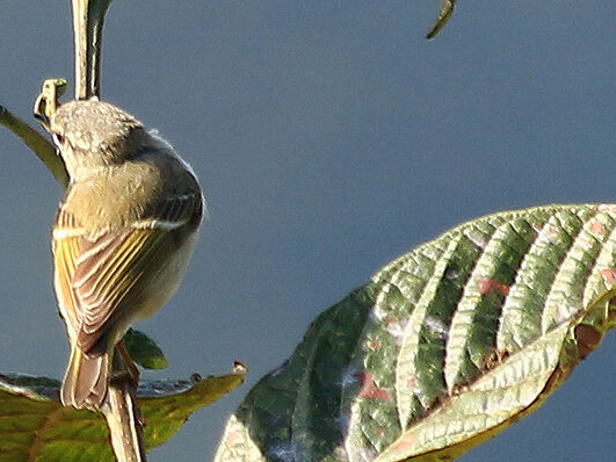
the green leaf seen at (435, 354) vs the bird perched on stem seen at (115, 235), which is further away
bird perched on stem
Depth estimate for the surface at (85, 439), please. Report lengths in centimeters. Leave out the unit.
58.9
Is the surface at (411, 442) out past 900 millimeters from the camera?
nope
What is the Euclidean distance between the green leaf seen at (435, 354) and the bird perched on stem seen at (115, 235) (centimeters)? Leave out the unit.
15.9
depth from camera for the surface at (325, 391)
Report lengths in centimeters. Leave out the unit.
55.5
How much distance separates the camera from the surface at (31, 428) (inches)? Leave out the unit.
22.9
